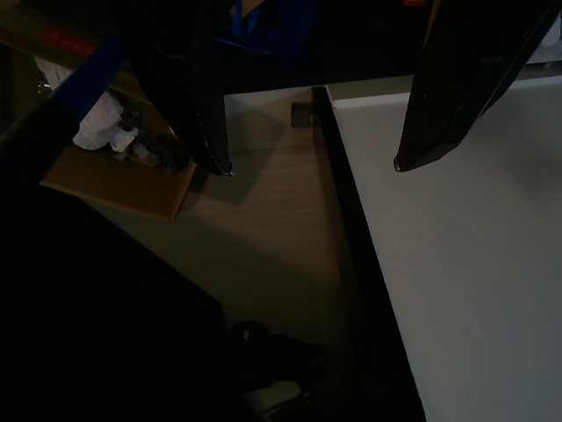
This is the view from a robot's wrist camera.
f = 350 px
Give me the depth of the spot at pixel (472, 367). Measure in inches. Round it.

about 14 in

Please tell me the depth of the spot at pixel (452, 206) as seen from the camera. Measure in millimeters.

about 499 mm

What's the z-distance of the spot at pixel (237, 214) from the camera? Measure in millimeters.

about 1003 mm

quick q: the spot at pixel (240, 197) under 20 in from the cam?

no

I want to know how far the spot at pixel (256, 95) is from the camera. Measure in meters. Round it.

about 0.79 m

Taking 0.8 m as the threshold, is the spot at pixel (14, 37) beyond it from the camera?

no

